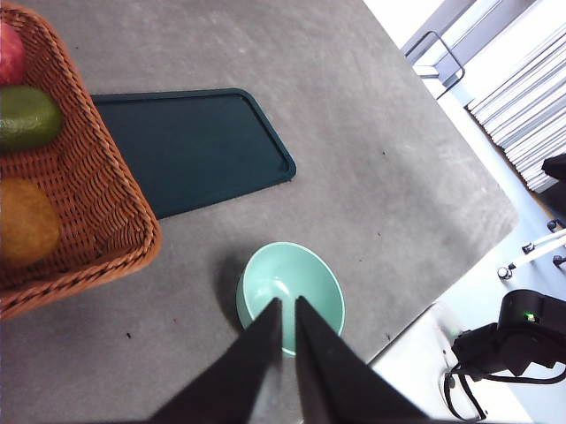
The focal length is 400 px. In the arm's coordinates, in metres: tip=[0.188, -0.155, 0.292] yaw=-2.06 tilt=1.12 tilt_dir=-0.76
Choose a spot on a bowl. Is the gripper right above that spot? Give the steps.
Bowl: pixel (287, 266)
Spot straight below the gripper: below the picture
Gap right in the picture ≈ 0.130 m
Gap up in the picture ≈ 0.188 m
Picture right, in the arm's axes = (cos(yaw), sin(yaw)) = (cos(-2.06), sin(-2.06)) = (-0.470, -0.883)
Picture up, in the arm's axes = (-sin(yaw), cos(yaw)) = (0.883, -0.470)
Move = gap right × picture right + gap up × picture up = 0.130 × (-0.470, -0.883) + 0.188 × (0.883, -0.470) = (0.105, -0.203) m
Target = tip + move = (0.188, -0.155) + (0.105, -0.203) = (0.293, -0.358) m
Distance to move = √(0.105² + (-0.203)²) = 0.229 m
Lined up (within 0.02 m)? 0.229 ≥ 0.02, so no
